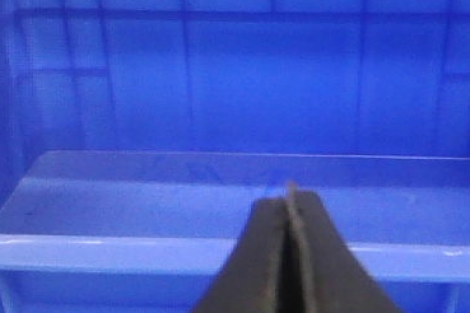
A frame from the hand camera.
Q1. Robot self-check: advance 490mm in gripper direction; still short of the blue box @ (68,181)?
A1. nope

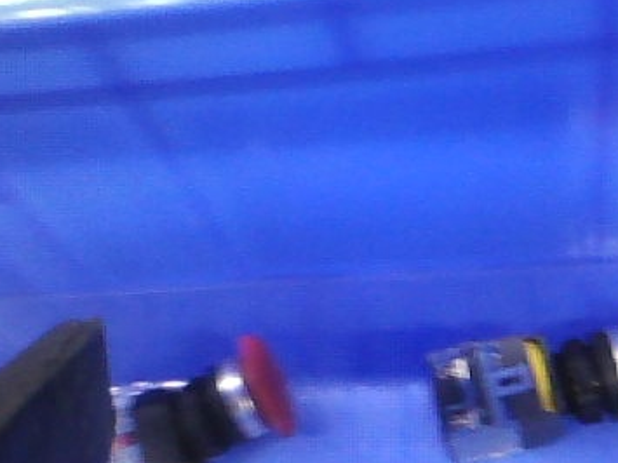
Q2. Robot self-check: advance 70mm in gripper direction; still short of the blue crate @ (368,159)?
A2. yep

